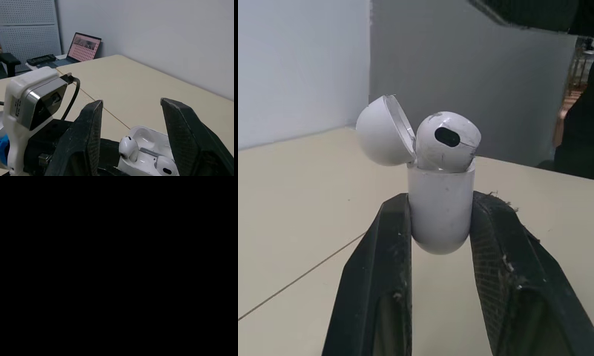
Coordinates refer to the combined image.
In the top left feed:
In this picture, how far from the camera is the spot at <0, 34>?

approx. 97.8 cm

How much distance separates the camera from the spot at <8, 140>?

approx. 14.5 cm

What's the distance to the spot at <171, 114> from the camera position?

approx. 8.4 cm

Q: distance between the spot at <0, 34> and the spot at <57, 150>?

approx. 122.4 cm

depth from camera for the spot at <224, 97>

approx. 57.6 cm

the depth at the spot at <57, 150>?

approx. 6.0 cm

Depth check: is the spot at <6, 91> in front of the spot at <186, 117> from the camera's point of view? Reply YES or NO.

NO

